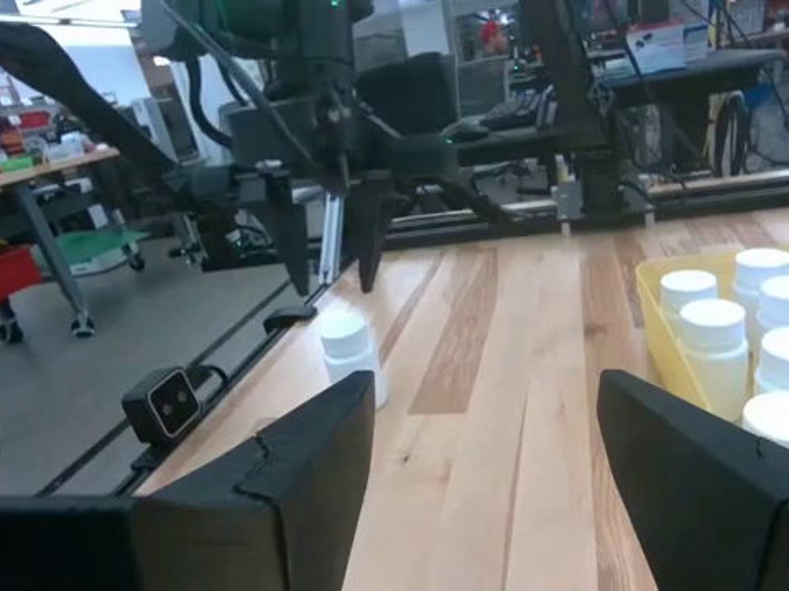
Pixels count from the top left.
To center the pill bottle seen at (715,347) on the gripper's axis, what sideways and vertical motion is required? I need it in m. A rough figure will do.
right by 0.15; down by 0.08

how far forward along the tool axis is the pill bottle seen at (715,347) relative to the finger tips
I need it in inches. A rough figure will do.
7

